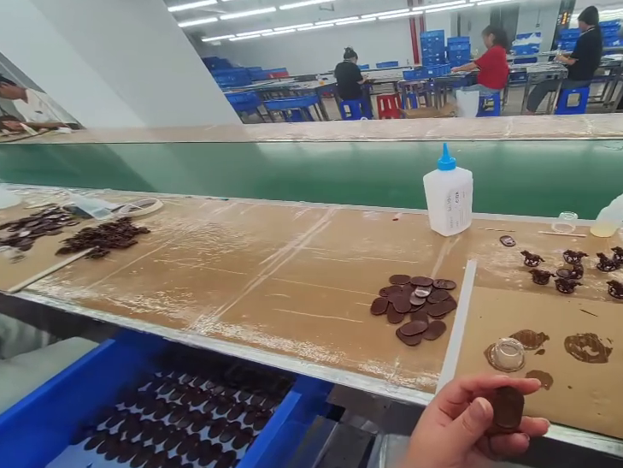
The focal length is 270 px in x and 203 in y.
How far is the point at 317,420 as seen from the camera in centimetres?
47.1

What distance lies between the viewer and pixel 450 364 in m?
0.264

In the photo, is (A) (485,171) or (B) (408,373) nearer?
(B) (408,373)

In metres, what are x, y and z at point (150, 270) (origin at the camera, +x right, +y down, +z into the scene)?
(-0.280, 0.095, 0.674)

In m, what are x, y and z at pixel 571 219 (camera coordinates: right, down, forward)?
(0.428, -0.040, 0.340)

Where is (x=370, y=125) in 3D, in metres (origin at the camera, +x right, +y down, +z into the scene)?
(0.287, -0.707, 1.361)

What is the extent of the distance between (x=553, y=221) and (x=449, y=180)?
234 mm

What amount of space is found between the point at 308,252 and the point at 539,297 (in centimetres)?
40.1

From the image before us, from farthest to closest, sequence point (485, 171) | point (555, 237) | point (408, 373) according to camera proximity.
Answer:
point (485, 171)
point (555, 237)
point (408, 373)

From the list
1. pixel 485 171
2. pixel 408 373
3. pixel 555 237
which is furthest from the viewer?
pixel 485 171

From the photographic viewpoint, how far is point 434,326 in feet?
1.018

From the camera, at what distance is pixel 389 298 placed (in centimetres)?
37.5

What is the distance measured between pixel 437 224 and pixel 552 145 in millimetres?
657

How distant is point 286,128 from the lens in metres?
1.690

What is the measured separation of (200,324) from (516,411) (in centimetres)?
44.2

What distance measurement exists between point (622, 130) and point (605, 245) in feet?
2.592

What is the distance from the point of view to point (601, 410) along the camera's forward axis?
15.9 cm

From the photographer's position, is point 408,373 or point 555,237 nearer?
point 408,373

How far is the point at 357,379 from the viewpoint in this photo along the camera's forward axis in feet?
0.985

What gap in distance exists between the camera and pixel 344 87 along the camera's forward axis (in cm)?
394.6

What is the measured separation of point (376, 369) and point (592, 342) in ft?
0.829

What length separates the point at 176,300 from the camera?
1.837 feet
